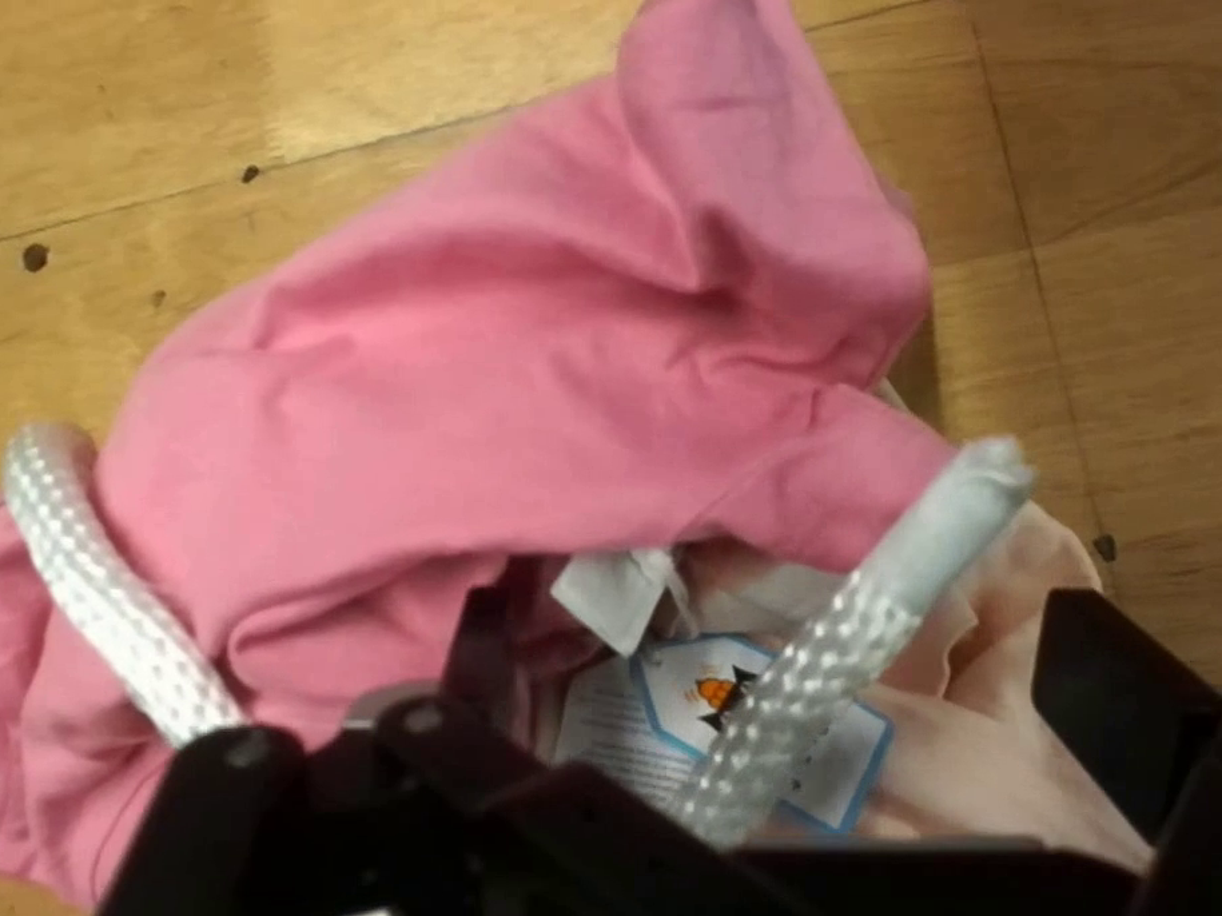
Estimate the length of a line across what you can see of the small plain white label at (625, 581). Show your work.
True size ≈ 1.8 cm
Edge pixels: (584, 625), (657, 549)
Size in pixels = √((657 - 584)² + (625 - 549)²) = 105 px
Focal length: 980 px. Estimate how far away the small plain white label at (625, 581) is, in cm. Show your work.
Depth = focal length · true size / size in pixels = 980 · 1.8 / 105 = 16.8 cm
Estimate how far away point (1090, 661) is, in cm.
14.5
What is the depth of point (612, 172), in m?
0.17
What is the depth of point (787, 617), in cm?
18.2
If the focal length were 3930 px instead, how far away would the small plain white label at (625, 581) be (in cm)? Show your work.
Depth = focal length · true size / size in pixels = 3930 · 1.8 / 105 = 67.4 cm
